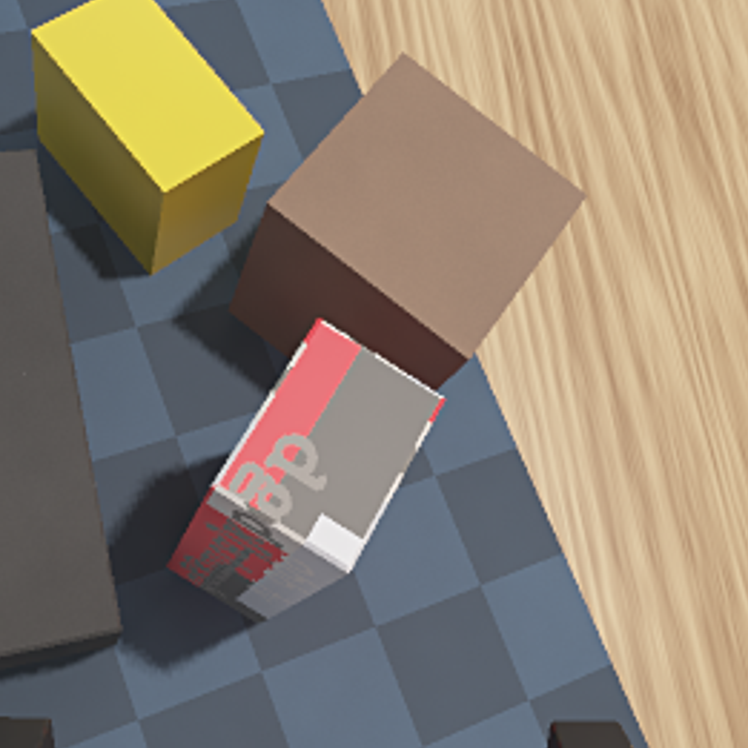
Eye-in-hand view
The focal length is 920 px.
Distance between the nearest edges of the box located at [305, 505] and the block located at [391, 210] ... 0.025 m
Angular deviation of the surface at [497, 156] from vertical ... 90 deg
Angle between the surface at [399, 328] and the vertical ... 1 deg
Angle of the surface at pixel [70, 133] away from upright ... 0 deg
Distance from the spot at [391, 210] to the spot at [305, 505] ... 0.081 m
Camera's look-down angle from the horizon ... 62 deg
